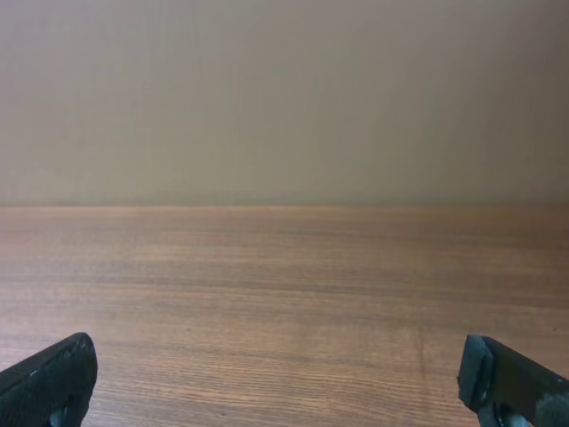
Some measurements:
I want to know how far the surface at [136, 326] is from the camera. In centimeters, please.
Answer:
39.1 cm
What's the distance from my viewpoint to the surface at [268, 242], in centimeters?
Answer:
53.0 cm
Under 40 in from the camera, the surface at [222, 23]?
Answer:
yes
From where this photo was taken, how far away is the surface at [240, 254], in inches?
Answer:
19.9 in
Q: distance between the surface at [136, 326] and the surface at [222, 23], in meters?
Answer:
0.417 m
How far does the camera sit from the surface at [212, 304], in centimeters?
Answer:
41.6 cm
